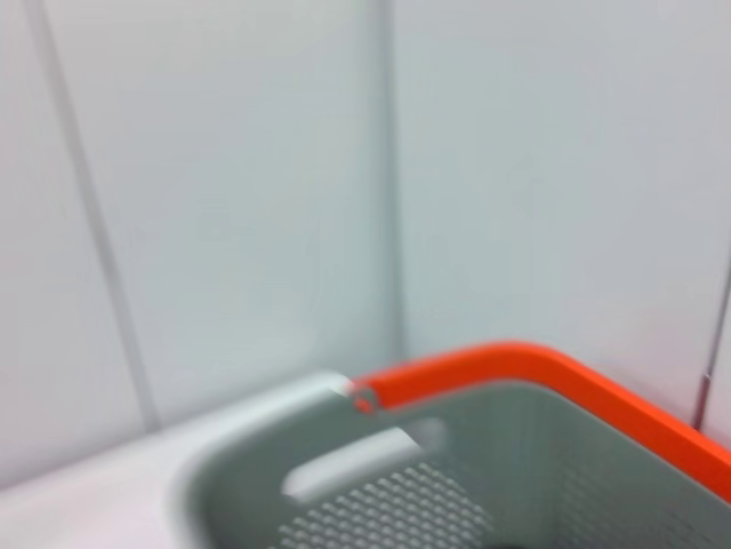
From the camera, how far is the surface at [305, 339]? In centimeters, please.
77.1 cm
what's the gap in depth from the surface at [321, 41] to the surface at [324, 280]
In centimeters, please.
12.4 cm
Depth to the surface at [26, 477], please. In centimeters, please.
61.7 cm
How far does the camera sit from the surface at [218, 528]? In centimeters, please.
39.5 cm
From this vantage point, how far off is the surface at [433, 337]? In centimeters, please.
70.9 cm
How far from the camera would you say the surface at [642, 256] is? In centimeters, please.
42.7 cm
